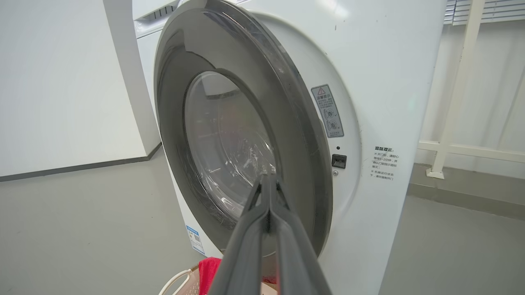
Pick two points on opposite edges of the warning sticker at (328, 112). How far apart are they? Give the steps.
Real size ≈ 8.0 cm
Endpoints: (319, 86), (337, 137)
Apparent size = sqrt((337 - 319)^2 + (137 - 86)^2) = 54 px
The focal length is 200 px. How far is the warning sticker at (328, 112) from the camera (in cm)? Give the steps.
Depth = focal length * real size / apparent size = 200 * 8.0 / 54 = 29.6 cm
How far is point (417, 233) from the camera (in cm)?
75.7
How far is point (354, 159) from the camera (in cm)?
30.3
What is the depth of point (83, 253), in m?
0.797
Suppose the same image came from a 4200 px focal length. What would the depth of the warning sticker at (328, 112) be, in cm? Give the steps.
Depth = focal length * real size / apparent size = 4200 * 8.0 / 54 = 622.2 cm
